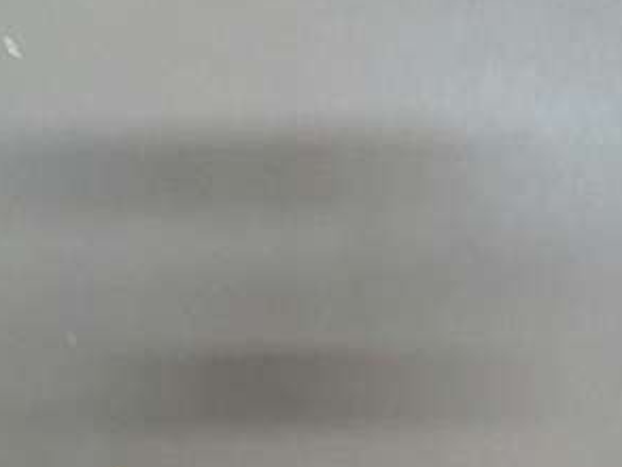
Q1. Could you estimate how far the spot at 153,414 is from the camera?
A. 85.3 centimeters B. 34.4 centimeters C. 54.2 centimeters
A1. B

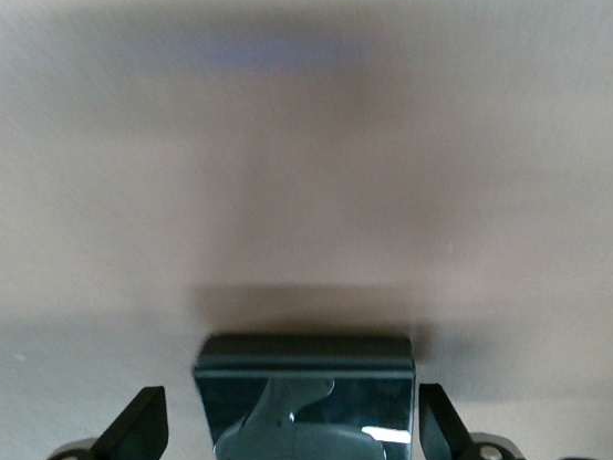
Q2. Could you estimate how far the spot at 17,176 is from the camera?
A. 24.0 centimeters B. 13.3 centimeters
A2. B

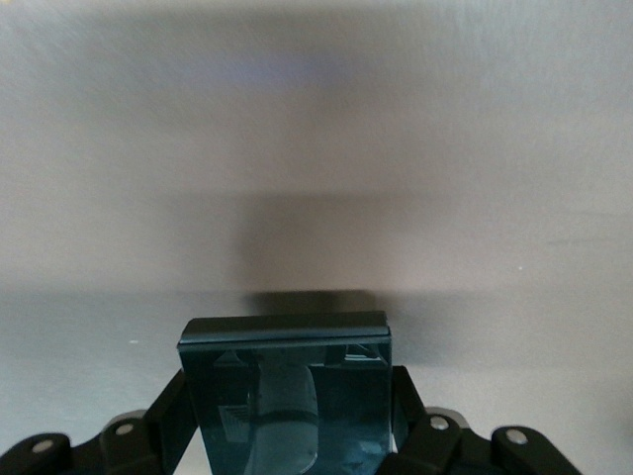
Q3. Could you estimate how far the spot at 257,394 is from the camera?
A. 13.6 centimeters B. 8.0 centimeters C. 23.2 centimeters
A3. A

